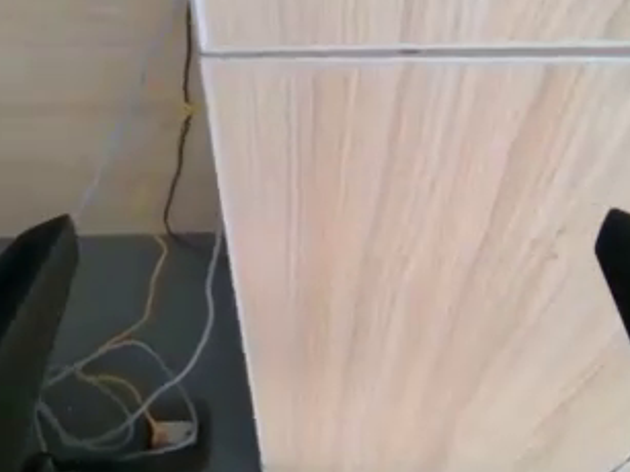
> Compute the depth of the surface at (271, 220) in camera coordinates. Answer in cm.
About 41.8 cm.
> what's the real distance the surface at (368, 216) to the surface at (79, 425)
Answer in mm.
My estimate is 825 mm.
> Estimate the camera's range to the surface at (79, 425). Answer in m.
That's 1.059 m.
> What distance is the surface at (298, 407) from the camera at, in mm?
692 mm or so.
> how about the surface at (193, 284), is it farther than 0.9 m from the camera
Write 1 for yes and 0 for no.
1
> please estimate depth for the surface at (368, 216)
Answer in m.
The depth is 0.419 m.
